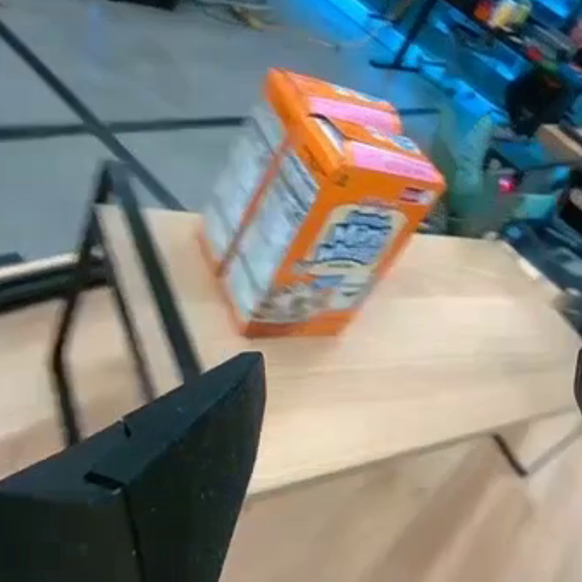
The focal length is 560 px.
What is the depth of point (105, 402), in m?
0.408
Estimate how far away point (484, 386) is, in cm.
39.3
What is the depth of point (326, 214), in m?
0.268
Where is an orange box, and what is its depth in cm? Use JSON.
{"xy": [353, 190], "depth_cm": 26.5}
